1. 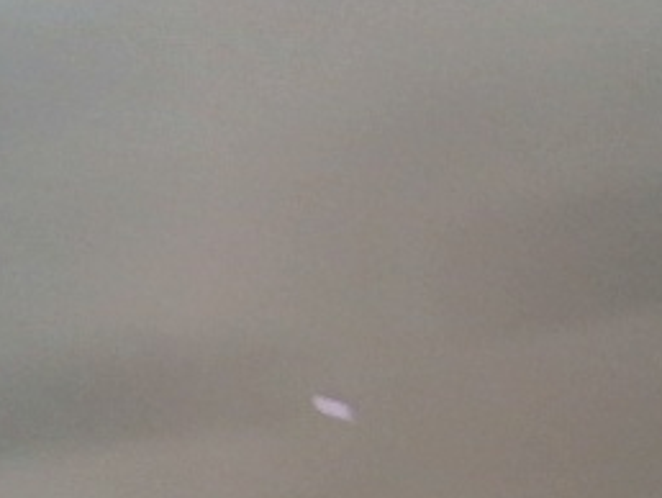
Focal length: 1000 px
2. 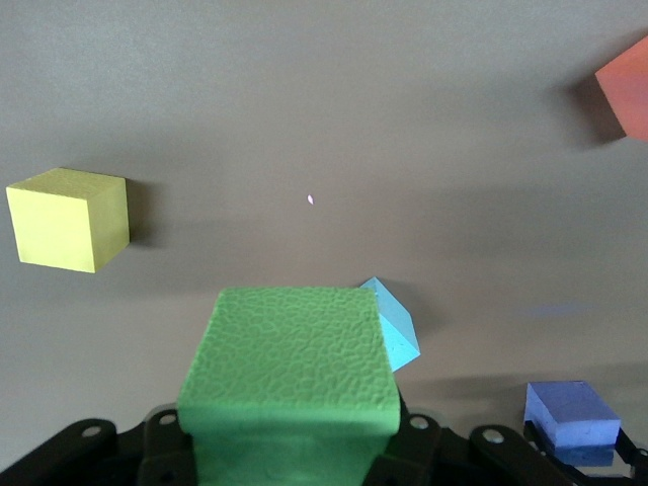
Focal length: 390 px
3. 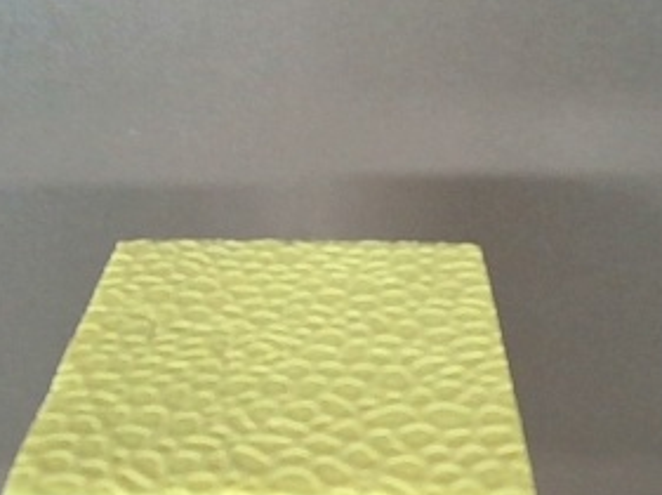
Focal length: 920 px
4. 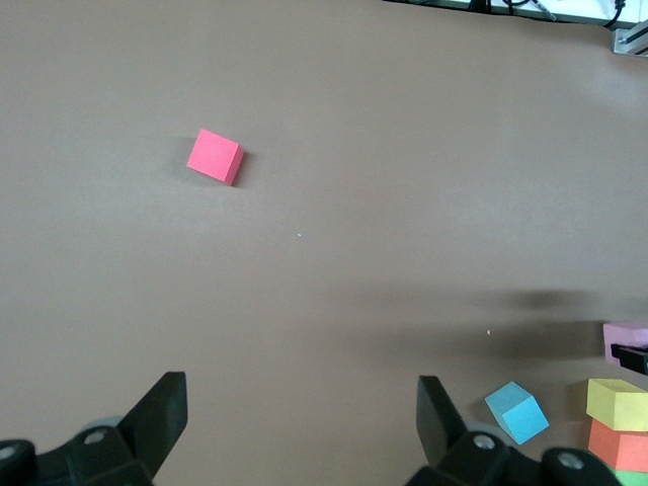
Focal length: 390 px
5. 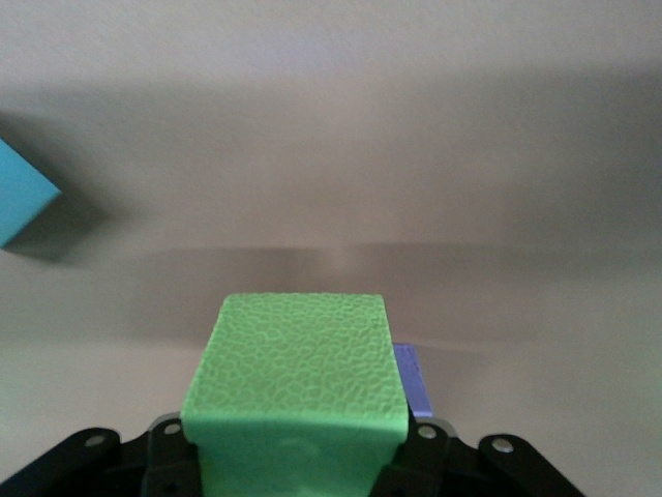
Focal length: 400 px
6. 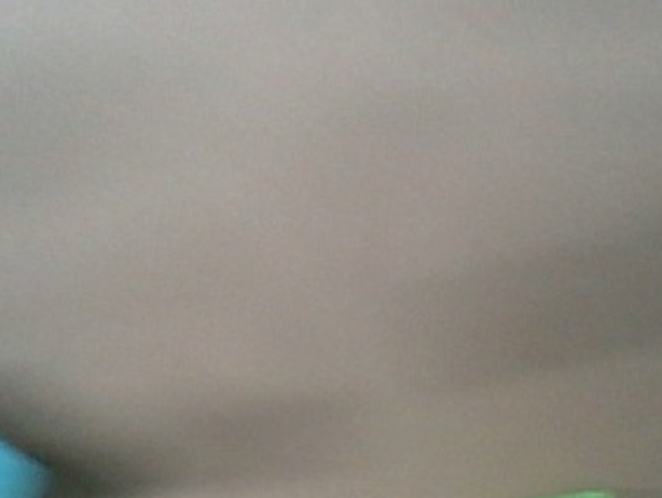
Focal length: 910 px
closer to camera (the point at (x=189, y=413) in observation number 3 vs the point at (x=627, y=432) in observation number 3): point at (x=189, y=413) in observation number 3
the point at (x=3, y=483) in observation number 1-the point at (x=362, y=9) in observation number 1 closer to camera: point at (x=362, y=9) in observation number 1
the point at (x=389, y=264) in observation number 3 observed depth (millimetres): 145
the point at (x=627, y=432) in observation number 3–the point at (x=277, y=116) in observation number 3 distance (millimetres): 129
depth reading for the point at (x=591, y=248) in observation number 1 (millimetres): 306
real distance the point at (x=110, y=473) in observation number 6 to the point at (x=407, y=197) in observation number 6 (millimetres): 124
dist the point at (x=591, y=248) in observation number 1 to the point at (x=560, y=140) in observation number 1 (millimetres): 36
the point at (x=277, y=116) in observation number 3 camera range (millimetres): 232
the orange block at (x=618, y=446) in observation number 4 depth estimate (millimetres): 636
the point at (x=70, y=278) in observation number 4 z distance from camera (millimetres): 620
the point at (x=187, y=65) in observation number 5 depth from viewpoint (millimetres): 172
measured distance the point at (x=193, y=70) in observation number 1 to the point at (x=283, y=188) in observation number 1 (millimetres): 42
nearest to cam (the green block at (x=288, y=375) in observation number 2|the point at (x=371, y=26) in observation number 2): green block at (x=288, y=375) in observation number 2
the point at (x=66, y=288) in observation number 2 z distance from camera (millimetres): 390
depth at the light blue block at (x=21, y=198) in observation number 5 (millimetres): 180
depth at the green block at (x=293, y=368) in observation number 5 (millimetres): 120
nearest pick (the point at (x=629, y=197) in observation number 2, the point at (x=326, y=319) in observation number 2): point at (x=326, y=319) in observation number 2
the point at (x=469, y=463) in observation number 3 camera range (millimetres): 105
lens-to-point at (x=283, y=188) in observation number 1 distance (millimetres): 302
